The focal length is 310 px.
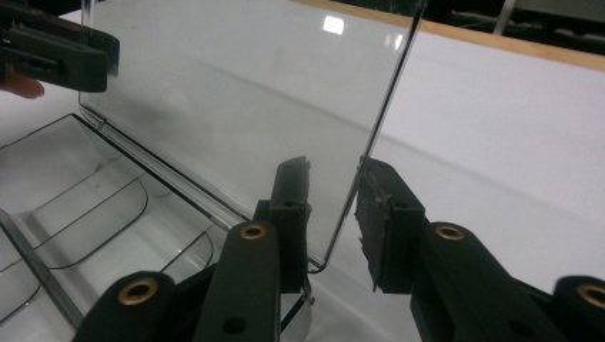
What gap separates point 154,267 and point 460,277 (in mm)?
152

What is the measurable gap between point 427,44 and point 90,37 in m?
0.295

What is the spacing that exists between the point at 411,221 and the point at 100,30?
19.8cm

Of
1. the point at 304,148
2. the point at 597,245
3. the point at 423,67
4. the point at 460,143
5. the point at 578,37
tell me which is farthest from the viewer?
the point at 578,37

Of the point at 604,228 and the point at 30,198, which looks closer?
the point at 604,228

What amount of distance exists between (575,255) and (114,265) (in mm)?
238

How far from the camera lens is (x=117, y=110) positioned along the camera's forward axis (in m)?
0.179

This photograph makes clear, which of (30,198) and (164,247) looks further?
(30,198)

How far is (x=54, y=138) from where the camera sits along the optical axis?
0.187 meters

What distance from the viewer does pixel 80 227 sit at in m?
0.181

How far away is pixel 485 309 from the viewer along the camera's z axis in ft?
0.161

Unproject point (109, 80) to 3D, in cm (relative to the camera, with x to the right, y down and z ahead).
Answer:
(-11.2, -5.3, 18.0)

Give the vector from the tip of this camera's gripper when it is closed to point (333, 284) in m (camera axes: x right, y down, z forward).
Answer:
(0.006, 0.049, 0.040)

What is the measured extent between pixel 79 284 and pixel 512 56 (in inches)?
15.19

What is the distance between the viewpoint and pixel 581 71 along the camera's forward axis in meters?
0.272

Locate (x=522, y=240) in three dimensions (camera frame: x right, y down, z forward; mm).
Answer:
(117, 37, 163)

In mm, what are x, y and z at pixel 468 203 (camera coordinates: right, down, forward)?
(98, 19, 181)

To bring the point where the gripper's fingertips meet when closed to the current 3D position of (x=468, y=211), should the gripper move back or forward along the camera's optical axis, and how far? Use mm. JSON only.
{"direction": "forward", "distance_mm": 65}

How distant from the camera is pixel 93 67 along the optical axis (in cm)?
16.1

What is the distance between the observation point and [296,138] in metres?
0.103

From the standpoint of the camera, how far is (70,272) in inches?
6.33

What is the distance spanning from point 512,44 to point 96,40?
39.5 cm

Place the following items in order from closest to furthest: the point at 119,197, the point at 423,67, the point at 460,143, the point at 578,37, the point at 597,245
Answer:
the point at 597,245, the point at 119,197, the point at 460,143, the point at 423,67, the point at 578,37

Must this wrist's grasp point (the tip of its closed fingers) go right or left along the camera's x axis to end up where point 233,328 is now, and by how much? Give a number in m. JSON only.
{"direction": "left", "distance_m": 0.020}

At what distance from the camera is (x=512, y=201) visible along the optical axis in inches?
7.12

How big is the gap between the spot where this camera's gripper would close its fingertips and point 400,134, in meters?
0.134

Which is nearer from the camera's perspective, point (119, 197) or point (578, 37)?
point (119, 197)
